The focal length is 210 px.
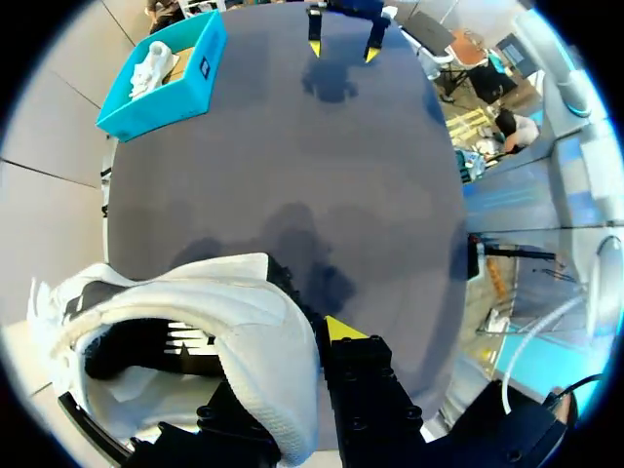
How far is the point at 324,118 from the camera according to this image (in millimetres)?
406

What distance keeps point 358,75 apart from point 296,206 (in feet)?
1.32

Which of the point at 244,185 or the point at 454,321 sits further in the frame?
the point at 454,321

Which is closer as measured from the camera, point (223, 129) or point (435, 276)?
point (223, 129)

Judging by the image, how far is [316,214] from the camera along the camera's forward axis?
15.88 inches

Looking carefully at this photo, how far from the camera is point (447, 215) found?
425 mm

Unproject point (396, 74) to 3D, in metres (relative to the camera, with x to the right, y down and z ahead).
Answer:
(0.251, -0.479, 0.421)

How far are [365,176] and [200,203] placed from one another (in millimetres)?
352

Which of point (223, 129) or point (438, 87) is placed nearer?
point (223, 129)

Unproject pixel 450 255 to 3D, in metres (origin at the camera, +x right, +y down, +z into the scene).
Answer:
(0.348, 0.043, 0.425)

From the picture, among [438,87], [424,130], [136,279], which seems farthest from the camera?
[438,87]

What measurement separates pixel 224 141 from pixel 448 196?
0.54m

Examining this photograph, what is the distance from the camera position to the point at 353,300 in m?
0.41

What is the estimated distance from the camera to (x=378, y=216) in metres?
0.41

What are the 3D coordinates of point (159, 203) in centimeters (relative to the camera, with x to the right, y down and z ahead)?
(-34.8, -8.1, 37.8)

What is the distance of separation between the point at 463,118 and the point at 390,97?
166.9cm

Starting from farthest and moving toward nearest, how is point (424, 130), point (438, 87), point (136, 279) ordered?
point (438, 87), point (424, 130), point (136, 279)

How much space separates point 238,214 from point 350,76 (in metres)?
0.45

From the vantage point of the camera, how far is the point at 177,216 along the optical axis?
1.253ft

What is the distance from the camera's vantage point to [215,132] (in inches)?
15.32

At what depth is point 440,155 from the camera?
42.6 cm

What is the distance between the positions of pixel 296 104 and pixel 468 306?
70.49 inches

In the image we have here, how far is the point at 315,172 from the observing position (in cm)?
40.4
